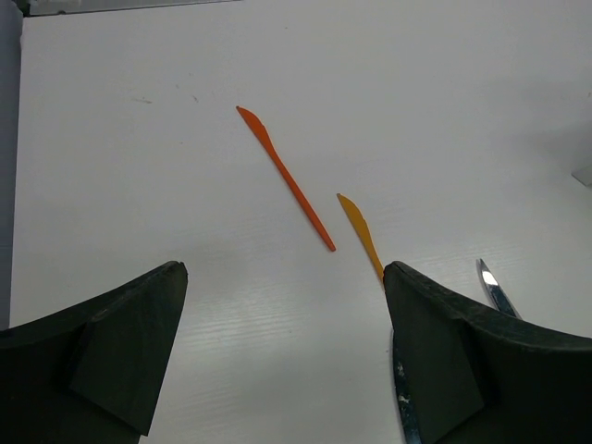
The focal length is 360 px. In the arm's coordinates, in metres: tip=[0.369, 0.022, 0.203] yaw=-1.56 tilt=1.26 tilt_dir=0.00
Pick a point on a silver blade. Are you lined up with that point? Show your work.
Silver blade: at (492, 287)
Going straight down, the gripper lands at: (283, 320)
Offset right in the picture ≈ 0.200 m
Offset up in the picture ≈ 0.032 m
Picture right, in the arm's axes = (cos(yaw), sin(yaw)) = (cos(-1.56), sin(-1.56)) = (0.011, -1.000)
Picture up, in the arm's axes = (-sin(yaw), cos(yaw)) = (1.000, 0.011)
Move = offset right * picture right + offset up * picture up = 0.200 * (0.011, -1.000) + 0.032 * (1.000, 0.011) = (0.034, -0.200) m
Goal = tip + move = (0.369, 0.022) + (0.034, -0.200) = (0.403, -0.178) m
Distance to move = sqrt(0.034^2 + (-0.200)^2) = 0.203 m
Lined up (within 0.02 m)? 0.203 >= 0.02, so no
